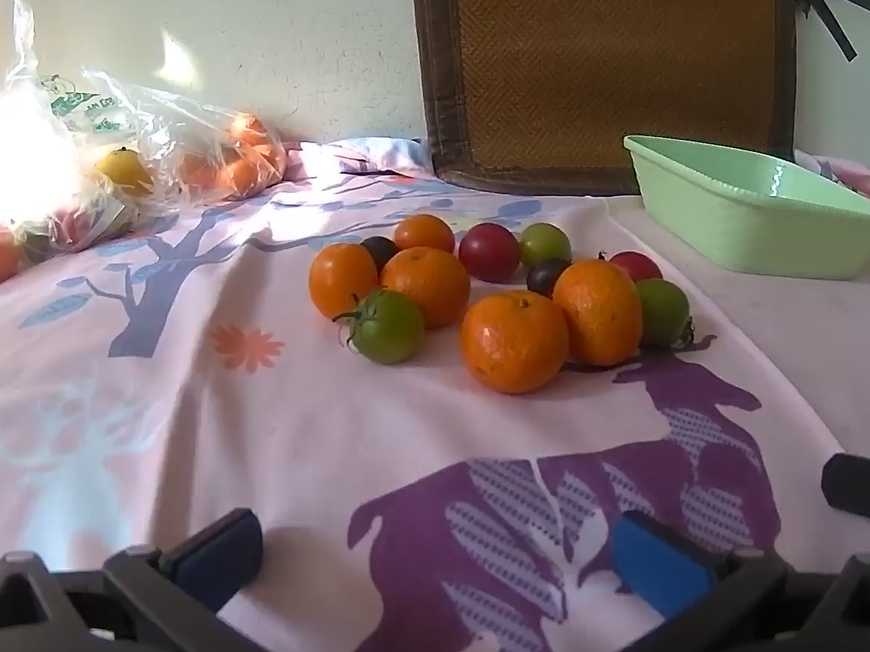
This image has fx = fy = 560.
width of the green tomato at <390, 326> more than 0.01 meters? Return a boolean.
Answer:
True
Which way should someone move the pink deer-print cloth at <281, 442> so it appears centred left-to-right in the photo, with the camera unchanged?
Answer:
Right
what's the camera-frame offset from the green tomato at <390, 326> to the pink deer-print cloth at <281, 442> (left/right, up/down, forward/back)?
Answer:
Left 0.033 meters, down 0.040 meters, back 0.024 meters
